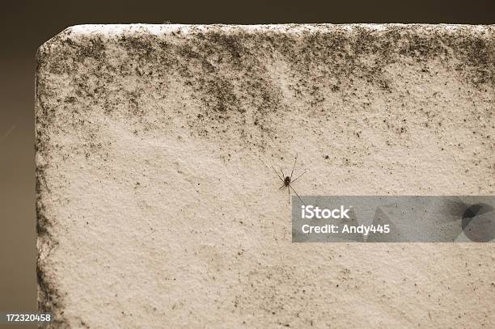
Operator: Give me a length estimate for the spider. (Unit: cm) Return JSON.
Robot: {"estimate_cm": 2.9}
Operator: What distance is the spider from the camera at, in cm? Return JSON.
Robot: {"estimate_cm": 38.1}
